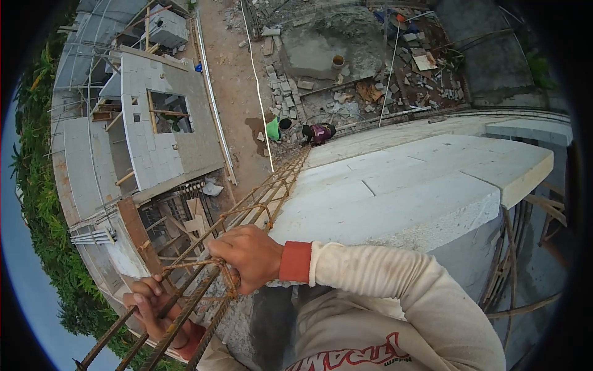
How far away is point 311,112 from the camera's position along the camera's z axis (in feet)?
16.311

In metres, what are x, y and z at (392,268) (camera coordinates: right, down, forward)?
(0.157, 0.119, 0.244)

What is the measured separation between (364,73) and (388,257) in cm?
549.1

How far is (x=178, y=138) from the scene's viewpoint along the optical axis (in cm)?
376.9

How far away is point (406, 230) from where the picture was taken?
293 millimetres

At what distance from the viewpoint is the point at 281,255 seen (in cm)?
28.9

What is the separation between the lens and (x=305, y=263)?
276mm

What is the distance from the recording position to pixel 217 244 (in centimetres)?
25.1

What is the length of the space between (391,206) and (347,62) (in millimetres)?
5639

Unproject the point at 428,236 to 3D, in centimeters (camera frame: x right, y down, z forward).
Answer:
(26.7, 8.9, 28.9)

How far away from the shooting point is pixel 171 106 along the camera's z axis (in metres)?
5.082

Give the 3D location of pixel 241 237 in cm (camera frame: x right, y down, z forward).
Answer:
(-7.2, 6.8, 26.6)

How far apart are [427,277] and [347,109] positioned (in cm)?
534.9

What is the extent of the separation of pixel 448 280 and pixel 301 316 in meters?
0.466

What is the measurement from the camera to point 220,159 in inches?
207.65

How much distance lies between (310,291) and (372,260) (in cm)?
36.7

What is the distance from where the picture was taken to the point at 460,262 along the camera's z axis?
139.9 cm
